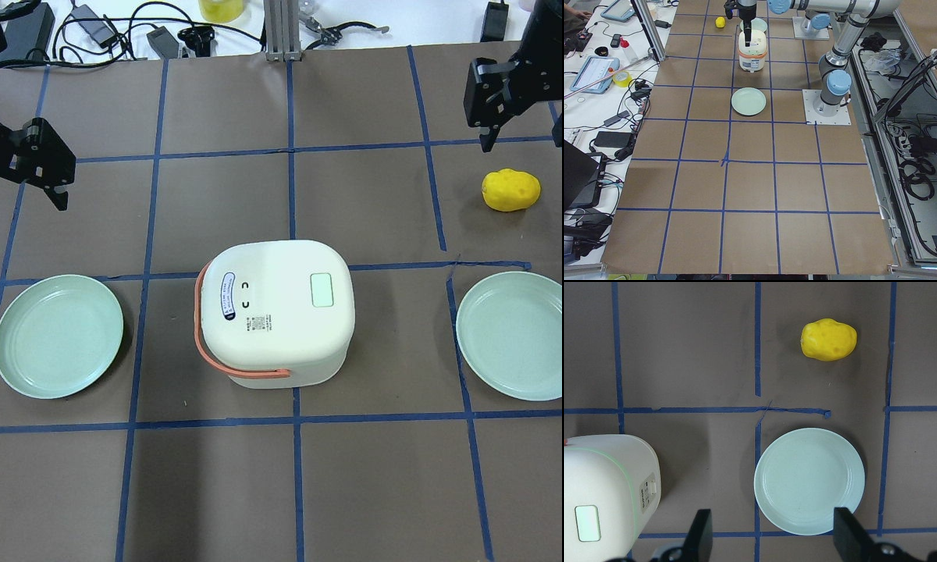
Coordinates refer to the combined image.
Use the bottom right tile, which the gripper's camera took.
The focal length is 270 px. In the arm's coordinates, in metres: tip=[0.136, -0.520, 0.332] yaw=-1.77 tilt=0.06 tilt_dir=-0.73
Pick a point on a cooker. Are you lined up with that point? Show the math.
Cooker: pixel (616, 481)
Going straight down, the gripper lands at: (753, 441)
Error right in the image ~ -0.172 m
Error up in the image ~ -0.021 m
Image right, in the arm's axes = (cos(yaw), sin(yaw)) = (cos(-1.77), sin(-1.77)) = (-0.198, -0.980)
Image up, in the arm's axes = (-sin(yaw), cos(yaw)) = (0.980, -0.198)
Move = error right * image right + error up * image up = -0.172 * (-0.198, -0.980) + (-0.021) * (0.980, -0.198) = (0.013, 0.173) m
New position = tip + move = (0.136, -0.520) + (0.013, 0.173) = (0.149, -0.347) m
Length of the move = sqrt(0.013**2 + 0.173**2) = 0.173 m
Lined up (within 0.02 m)? 0.173 >= 0.02, so no
